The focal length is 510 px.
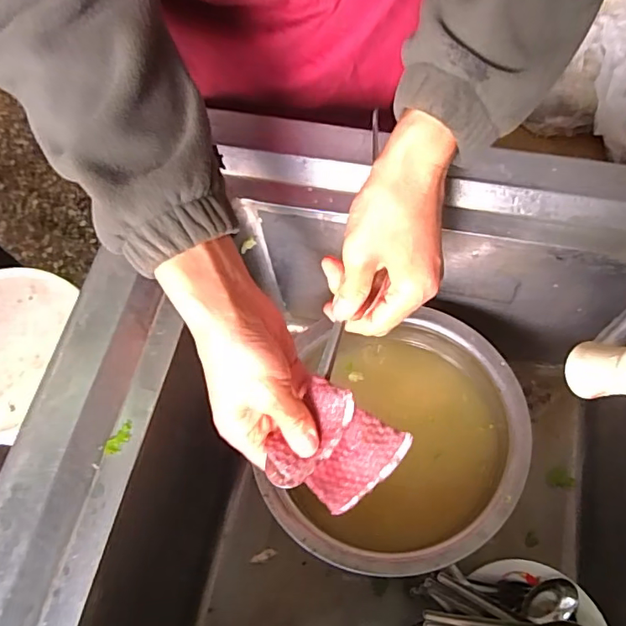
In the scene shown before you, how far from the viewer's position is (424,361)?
56.3 cm

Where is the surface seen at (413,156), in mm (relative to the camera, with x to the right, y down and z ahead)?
(66, -99, 339)

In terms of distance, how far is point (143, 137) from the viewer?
1.142ft

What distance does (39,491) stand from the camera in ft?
1.208

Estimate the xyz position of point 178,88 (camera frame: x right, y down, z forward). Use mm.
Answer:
(-87, -146, 375)

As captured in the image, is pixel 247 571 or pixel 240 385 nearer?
pixel 240 385

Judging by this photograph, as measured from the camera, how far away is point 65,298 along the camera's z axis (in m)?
0.653

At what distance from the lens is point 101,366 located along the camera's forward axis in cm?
40.9

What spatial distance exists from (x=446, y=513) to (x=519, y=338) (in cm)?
23.2

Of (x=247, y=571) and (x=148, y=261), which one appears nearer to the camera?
(x=148, y=261)

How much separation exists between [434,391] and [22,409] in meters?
0.460

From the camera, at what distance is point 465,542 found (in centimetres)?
42.4

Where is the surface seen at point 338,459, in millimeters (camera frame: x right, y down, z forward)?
(21, 116, 386)

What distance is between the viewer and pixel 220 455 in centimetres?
58.3

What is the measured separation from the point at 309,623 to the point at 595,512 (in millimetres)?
340

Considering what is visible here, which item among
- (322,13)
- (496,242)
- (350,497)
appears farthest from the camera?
(322,13)

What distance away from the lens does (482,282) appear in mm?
511

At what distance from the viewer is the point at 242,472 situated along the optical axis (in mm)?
601

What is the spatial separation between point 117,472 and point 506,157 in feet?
1.357

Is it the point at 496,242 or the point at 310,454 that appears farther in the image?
the point at 496,242

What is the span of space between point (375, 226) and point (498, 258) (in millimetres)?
180

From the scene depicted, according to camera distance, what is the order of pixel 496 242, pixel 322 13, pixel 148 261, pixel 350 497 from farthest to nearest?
pixel 322 13, pixel 496 242, pixel 350 497, pixel 148 261

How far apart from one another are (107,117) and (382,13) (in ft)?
0.964
